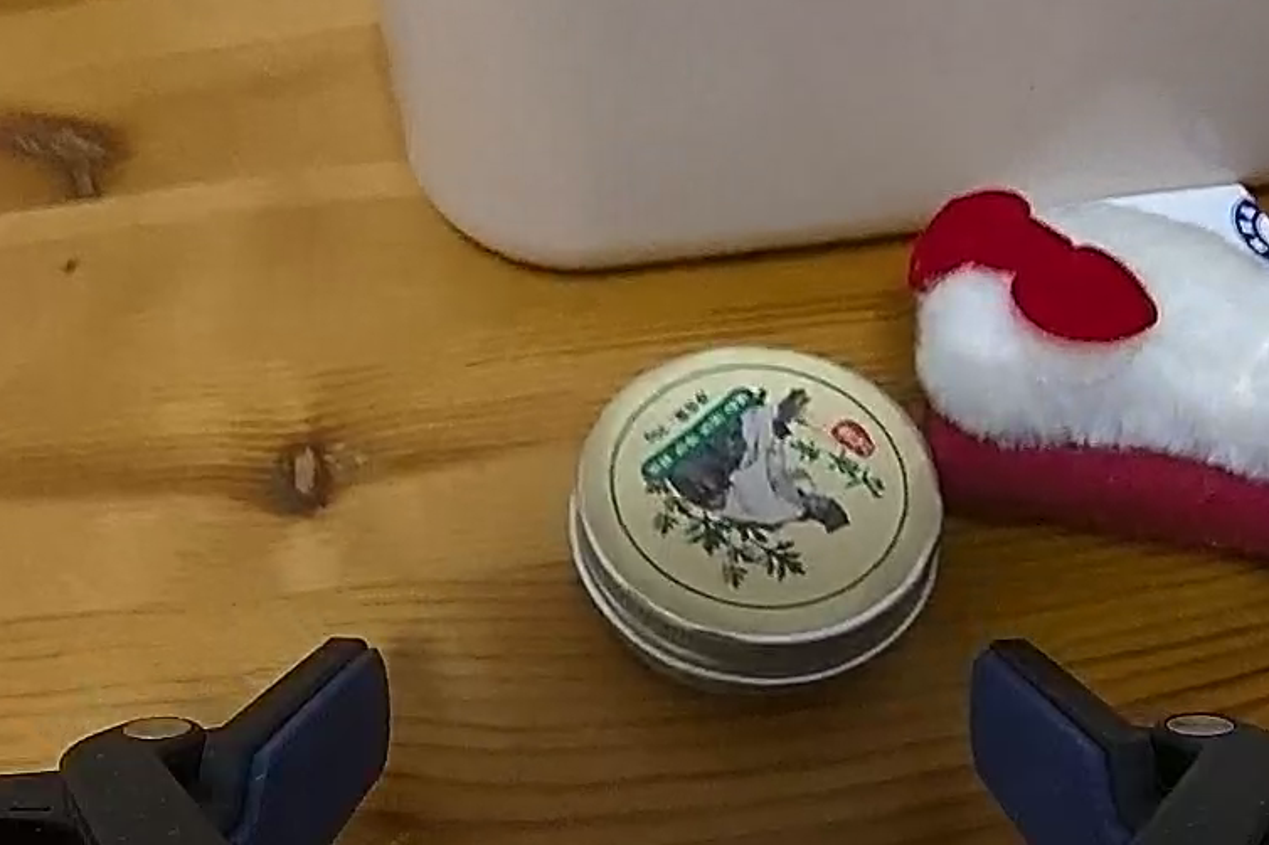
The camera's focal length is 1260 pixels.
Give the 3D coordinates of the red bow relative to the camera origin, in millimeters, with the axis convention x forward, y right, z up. (159, 53, 8)
